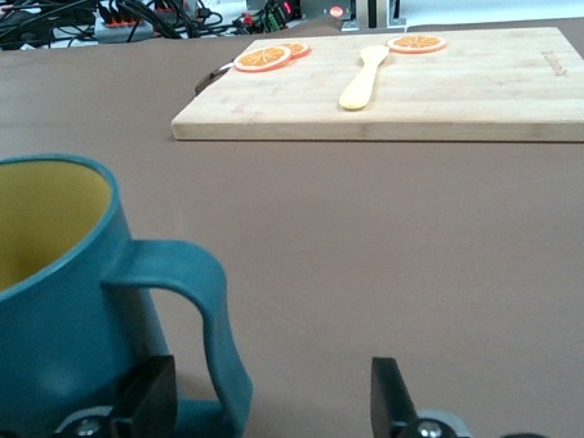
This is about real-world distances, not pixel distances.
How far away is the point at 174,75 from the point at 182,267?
47.1 cm

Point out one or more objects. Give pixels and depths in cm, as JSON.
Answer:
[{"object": "cutting board", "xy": [467, 88], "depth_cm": 39.0}]

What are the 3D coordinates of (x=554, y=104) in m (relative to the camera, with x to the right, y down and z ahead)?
(0.186, -0.081, 0.347)

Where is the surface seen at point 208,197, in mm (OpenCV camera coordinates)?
(-54, -14, 325)

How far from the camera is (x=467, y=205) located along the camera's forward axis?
286 mm

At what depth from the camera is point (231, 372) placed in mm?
152

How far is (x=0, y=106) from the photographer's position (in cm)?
53.5

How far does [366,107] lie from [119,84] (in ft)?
1.015

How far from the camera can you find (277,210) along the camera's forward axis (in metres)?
0.303

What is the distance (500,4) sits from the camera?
0.711m

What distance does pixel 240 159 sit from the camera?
1.204 feet

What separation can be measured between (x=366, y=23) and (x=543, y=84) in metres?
0.283

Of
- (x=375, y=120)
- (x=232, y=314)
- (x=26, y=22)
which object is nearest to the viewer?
(x=232, y=314)

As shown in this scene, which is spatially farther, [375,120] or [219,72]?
[219,72]

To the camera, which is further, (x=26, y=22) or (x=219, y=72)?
(x=26, y=22)

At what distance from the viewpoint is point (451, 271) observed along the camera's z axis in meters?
0.241

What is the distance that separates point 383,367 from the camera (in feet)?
0.485

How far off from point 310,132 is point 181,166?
0.099 meters
